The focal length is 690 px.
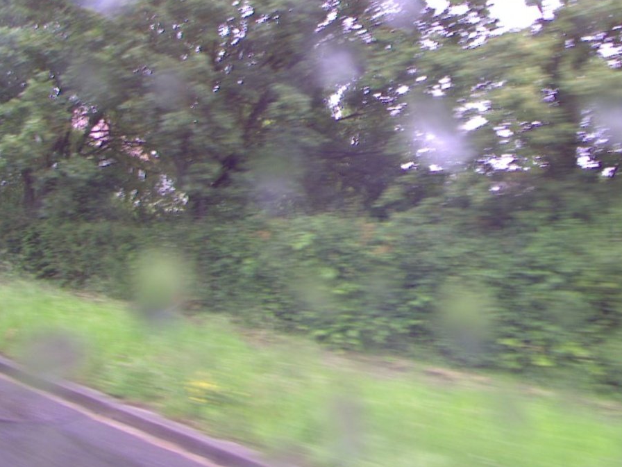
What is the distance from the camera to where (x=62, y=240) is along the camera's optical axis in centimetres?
1690

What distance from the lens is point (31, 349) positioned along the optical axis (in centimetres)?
802

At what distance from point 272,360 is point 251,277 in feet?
15.4

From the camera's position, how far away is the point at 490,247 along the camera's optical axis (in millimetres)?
10488

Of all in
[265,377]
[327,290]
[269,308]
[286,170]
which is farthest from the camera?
[286,170]

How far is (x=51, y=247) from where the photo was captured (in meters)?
17.2

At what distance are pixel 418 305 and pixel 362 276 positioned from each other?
1.20m

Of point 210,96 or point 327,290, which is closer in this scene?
point 327,290

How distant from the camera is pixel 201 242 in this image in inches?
538

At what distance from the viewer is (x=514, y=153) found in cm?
944

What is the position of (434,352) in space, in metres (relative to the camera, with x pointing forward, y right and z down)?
(10.40, 1.91, 1.78)

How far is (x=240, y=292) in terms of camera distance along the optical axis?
12.9 metres

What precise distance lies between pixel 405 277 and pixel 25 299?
5.58m

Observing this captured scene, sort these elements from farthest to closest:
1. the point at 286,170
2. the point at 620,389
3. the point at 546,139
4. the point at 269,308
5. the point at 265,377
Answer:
the point at 286,170, the point at 269,308, the point at 546,139, the point at 620,389, the point at 265,377

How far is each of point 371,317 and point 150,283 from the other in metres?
5.63

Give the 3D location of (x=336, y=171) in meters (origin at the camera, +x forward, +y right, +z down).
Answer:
(18.95, 0.73, -1.62)

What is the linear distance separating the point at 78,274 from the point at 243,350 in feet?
31.4

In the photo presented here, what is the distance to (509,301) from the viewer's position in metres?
9.60

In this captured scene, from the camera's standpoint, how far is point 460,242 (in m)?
10.5

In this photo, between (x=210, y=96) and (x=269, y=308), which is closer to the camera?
(x=269, y=308)

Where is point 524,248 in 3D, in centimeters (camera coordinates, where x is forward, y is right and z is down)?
(998, 320, 21)

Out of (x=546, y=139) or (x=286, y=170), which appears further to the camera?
(x=286, y=170)

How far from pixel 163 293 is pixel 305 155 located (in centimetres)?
400
